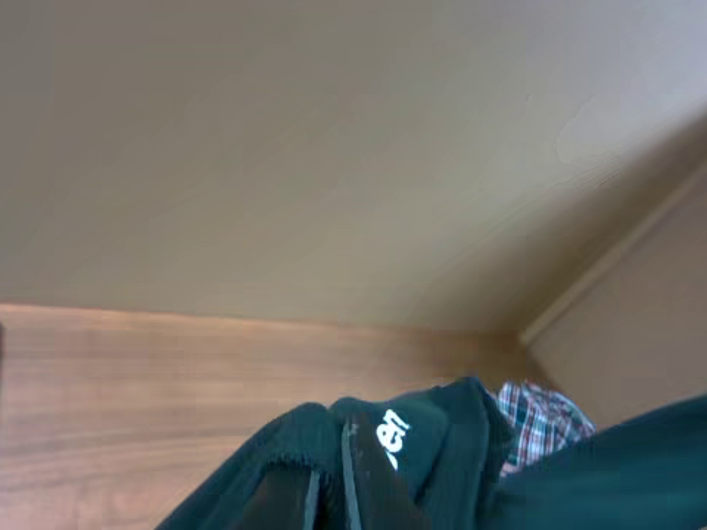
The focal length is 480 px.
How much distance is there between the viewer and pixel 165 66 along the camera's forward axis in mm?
515

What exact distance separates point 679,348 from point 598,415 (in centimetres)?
22.5

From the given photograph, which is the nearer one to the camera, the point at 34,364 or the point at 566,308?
the point at 34,364

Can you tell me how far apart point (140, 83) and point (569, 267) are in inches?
35.64

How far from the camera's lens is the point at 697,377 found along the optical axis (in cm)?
90.3

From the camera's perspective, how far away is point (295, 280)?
2.679 feet

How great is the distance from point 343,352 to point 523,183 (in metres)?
0.434

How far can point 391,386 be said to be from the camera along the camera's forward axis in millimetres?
862

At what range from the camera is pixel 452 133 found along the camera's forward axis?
0.704m

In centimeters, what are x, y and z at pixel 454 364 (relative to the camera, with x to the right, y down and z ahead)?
(20.7, 20.5, 99.0)

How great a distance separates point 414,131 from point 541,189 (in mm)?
303

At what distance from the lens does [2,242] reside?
59.7 cm

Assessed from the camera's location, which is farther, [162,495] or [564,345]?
[564,345]

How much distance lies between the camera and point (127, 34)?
0.480m

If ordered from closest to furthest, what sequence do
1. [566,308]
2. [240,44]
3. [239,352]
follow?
1. [240,44]
2. [239,352]
3. [566,308]

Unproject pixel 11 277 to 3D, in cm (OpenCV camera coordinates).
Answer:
(-47.1, 1.7, 63.7)

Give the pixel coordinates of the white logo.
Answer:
(389,432)

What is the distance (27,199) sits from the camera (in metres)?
0.570
